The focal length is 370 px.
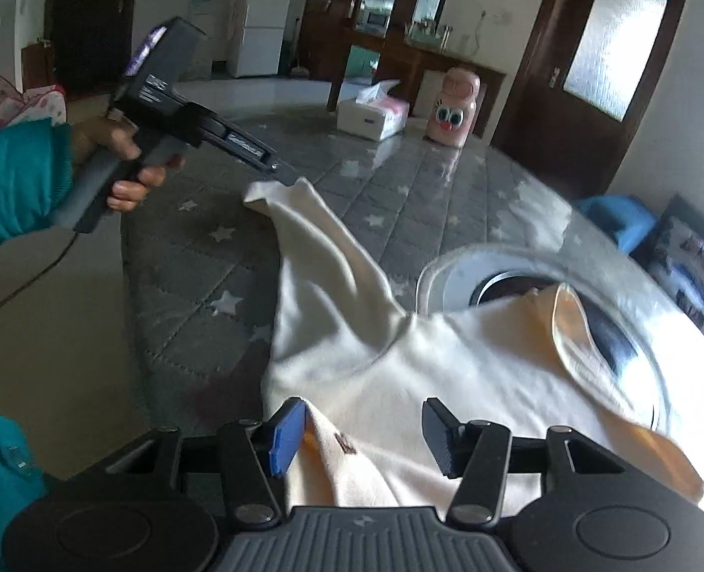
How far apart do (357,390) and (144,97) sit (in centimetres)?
24.4

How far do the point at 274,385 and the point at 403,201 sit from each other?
307mm

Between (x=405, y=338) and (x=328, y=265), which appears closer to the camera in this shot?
(x=405, y=338)

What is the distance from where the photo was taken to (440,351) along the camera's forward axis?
0.267 meters

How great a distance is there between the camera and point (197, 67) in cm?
348.8

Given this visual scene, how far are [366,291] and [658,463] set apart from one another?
30.8 cm

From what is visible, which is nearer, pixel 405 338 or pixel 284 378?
pixel 284 378

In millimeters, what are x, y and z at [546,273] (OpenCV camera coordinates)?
(235, -19, 405)

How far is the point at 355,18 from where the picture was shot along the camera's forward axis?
3.639 m

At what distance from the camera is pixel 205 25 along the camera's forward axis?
10.431ft

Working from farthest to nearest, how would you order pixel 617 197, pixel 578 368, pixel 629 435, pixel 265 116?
pixel 617 197 → pixel 265 116 → pixel 578 368 → pixel 629 435

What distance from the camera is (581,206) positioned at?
1105 mm

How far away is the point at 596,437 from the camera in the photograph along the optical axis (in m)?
0.235

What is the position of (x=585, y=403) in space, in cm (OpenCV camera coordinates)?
(20.1, 9.7, 26.1)

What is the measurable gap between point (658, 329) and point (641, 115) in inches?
70.75

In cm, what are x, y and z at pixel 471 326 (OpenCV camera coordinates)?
(9.9, 3.3, 29.5)

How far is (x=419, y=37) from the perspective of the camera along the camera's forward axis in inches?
84.36

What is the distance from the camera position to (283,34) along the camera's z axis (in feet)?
11.410

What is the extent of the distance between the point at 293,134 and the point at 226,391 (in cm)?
45.4

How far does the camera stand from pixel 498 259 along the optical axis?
1.309 ft

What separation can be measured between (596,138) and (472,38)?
113.0cm

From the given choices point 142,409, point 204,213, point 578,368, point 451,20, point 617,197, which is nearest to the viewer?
point 142,409

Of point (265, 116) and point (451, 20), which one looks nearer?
point (265, 116)
